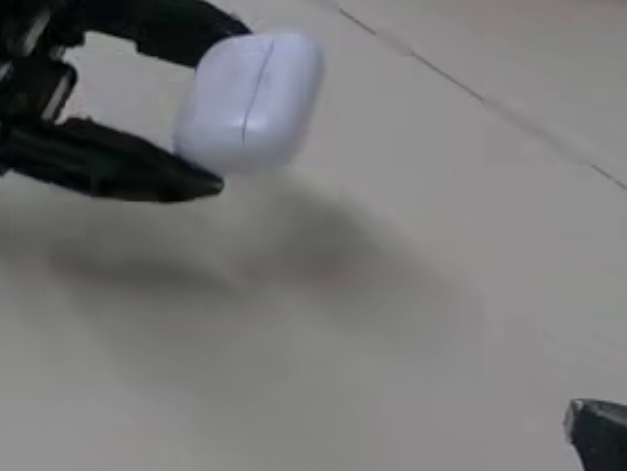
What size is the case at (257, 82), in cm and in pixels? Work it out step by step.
Real span ≈ 5.5 cm
Edge pixels: (220, 175), (278, 33)
Span in pixels = sqrt((278 - 220)^2 + (175 - 33)^2) = 153 px
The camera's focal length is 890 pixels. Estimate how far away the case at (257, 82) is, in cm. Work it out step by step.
Distance = focal length * real span / span in pixels = 890 * 5.5 / 153 = 32.0 cm
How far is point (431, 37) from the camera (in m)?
0.44
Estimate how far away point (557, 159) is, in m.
0.35
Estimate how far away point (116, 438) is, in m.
0.27
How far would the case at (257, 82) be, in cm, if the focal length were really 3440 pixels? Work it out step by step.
Distance = focal length * real span / span in pixels = 3440 * 5.5 / 153 = 123.7 cm
